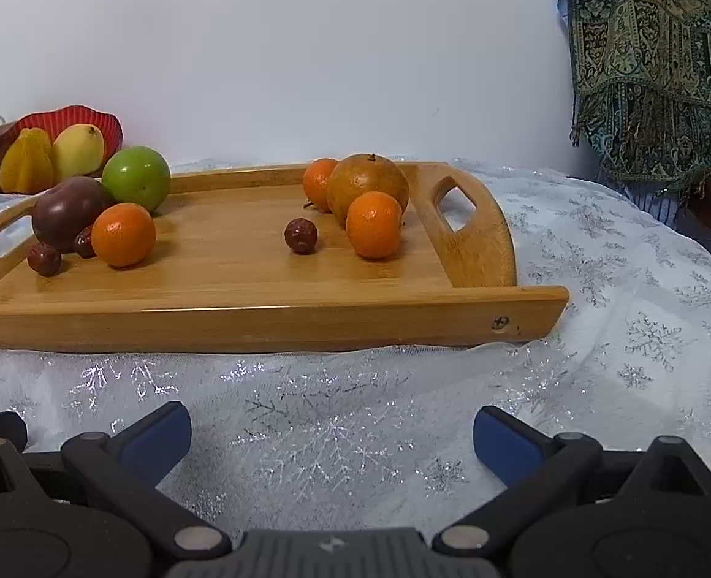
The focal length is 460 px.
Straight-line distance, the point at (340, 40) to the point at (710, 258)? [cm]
That's roughly 57 centimetres.
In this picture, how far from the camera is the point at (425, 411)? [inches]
Maybe 7 inches.
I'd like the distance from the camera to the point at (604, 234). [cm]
Estimated at 34 centimetres.
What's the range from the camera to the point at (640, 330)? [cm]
21 centimetres from the camera.
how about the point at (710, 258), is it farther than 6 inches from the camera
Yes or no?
Yes.
